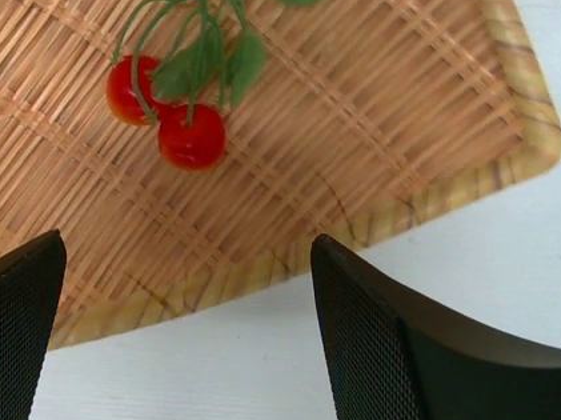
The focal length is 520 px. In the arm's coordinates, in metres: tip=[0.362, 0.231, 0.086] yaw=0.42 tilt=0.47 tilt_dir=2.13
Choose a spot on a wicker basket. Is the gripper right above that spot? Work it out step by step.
Wicker basket: pixel (399, 106)
Spot straight below the gripper: (202, 168)
Error right in the image ≈ 0.069 m
Error up in the image ≈ 0.029 m
Image right, in the arm's axes = (cos(yaw), sin(yaw)) = (cos(0.42), sin(0.42)) = (0.913, 0.408)
Image up, in the arm's axes = (-sin(yaw), cos(yaw)) = (-0.408, 0.913)
Move = error right × image right + error up × image up = 0.069 × (0.913, 0.408) + 0.029 × (-0.408, 0.913) = (0.051, 0.055) m
New position = tip + move = (0.362, 0.231) + (0.051, 0.055) = (0.413, 0.286) m
Distance to move = √(0.051² + 0.055²) = 0.075 m
Lined up (within 0.02 m)? 0.075 ≥ 0.02, so no
